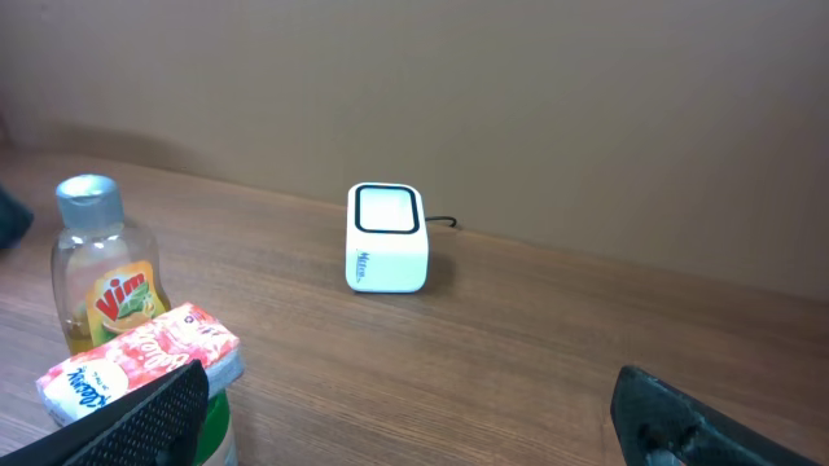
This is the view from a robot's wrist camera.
Operator: How far ahead of the fingertips, along the approach axis, is the yellow bottle in centimetres? A rough figure will do. Just the number.
Robot: 15
Operator: For alignment with the yellow bottle, what lateral step should the arm take in centimetres? A rough figure will do. Just the number. Count right as positive.
Robot: -19
